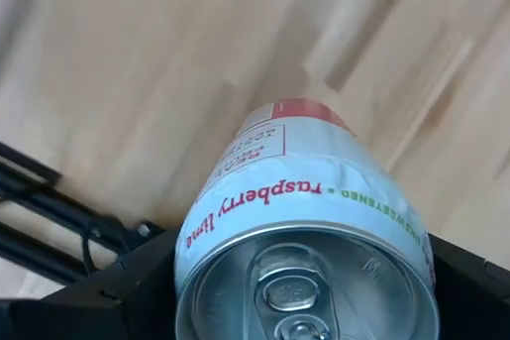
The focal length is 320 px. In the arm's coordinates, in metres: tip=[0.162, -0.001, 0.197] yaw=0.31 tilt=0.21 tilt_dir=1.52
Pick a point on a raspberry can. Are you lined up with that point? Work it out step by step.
Raspberry can: pixel (307, 259)
Going straight down, the gripper lands at: (294, 237)
Error right in the picture ≈ -0.003 m
Error up in the picture ≈ 0.007 m, ignoring height (the point only appears below the landing spot because of the viewpoint)
Picture right, in the arm's axes = (cos(yaw), sin(yaw)) = (cos(0.31), sin(0.31)) = (0.952, 0.305)
Picture up, in the arm's axes = (-sin(yaw), cos(yaw)) = (-0.305, 0.952)
Move = error right × picture right + error up × picture up = -0.003 × (0.952, 0.305) + 0.007 × (-0.305, 0.952) = (-0.005, 0.006) m
New position = tip + move = (0.162, -0.001) + (-0.005, 0.006) = (0.157, 0.005) m
Length of the move = √((-0.005)² + 0.006²) = 0.008 m
Lined up (within 0.02 m)? 0.008 < 0.02, so yes
